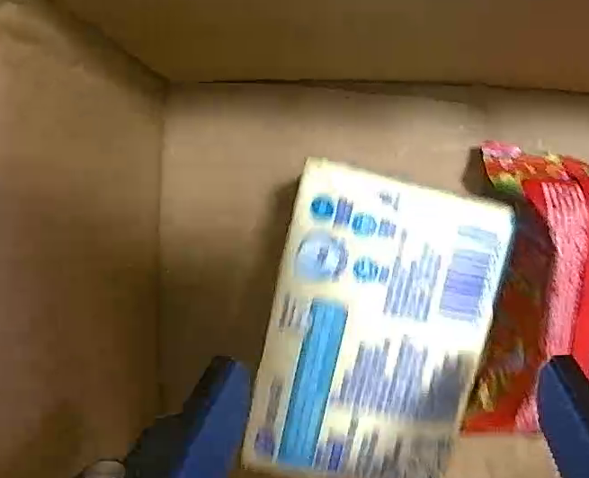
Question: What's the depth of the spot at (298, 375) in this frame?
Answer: 0.149 m

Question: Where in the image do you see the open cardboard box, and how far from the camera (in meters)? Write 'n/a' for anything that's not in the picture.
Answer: (54, 236), 0.136 m

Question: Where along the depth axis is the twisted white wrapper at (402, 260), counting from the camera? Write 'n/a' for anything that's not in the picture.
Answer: n/a

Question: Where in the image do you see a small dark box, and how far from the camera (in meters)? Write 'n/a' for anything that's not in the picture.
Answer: n/a

